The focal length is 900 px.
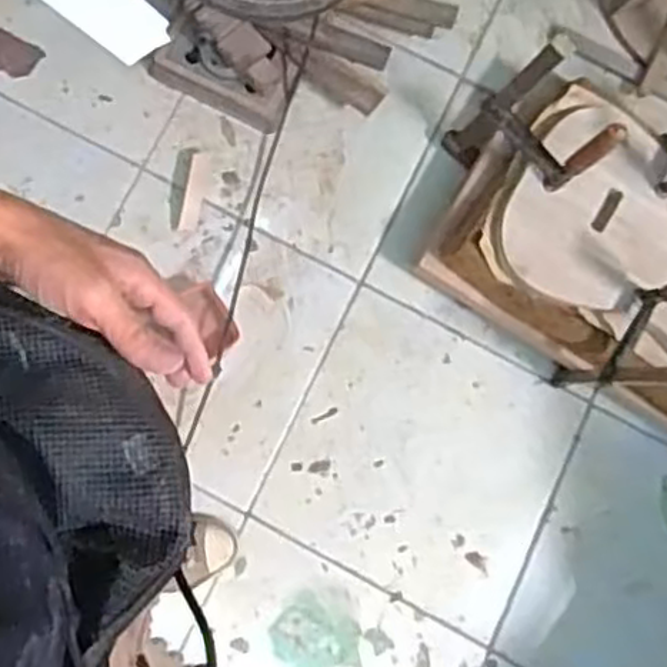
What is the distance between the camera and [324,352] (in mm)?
1465

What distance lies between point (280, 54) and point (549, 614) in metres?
0.944

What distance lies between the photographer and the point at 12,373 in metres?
0.472

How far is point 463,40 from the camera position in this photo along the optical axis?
1.557 metres

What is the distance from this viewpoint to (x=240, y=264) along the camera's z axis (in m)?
1.450

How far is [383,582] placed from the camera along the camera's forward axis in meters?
1.450

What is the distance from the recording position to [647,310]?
1.356 metres

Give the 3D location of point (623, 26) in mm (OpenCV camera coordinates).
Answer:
(485, -529, 1561)

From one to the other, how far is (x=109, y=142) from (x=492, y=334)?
69.0cm

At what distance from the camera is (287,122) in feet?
4.832

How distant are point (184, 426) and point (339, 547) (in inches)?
11.55

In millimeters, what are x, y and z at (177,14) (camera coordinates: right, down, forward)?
(-262, -539, 1441)

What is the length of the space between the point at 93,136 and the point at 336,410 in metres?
0.589

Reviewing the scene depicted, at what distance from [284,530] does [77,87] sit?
0.777 meters

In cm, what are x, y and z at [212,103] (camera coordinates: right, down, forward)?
(-20.2, -38.3, 144.3)

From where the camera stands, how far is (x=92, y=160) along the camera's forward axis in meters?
1.419

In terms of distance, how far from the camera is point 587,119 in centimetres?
140.4

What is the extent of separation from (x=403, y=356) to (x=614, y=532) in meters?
0.401
